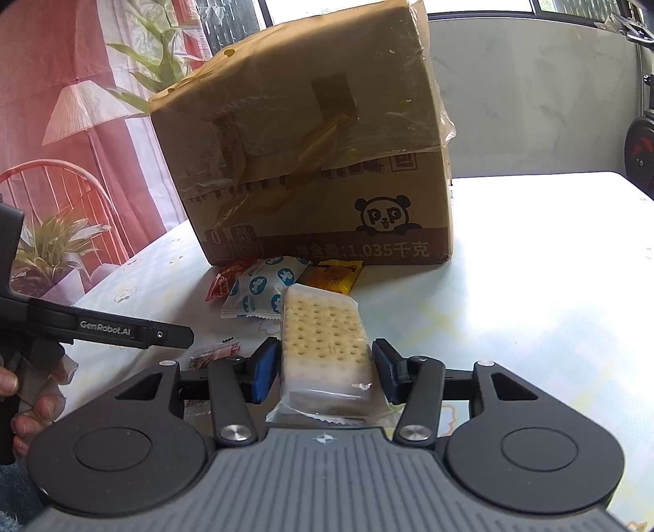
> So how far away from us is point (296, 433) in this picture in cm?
5.7cm.
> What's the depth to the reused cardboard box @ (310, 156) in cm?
23.4cm from the camera.
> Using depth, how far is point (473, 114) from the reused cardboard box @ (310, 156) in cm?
That's roughly 140.0cm.
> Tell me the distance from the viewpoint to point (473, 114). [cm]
122.2cm or so.
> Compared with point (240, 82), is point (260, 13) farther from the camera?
Yes
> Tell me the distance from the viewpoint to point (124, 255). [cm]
The camera is 58.8cm from point (124, 255).
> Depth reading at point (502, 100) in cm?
Close to 113.0cm.
